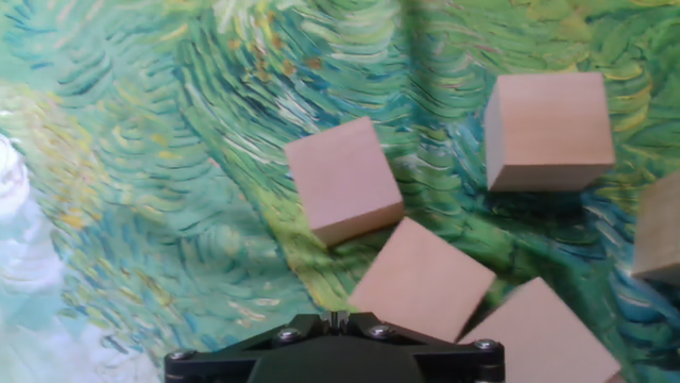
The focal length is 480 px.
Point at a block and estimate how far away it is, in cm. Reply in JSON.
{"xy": [546, 115], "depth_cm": 28.4}
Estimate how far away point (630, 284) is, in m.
0.307
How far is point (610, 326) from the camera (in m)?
0.302
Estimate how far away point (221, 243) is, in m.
0.347
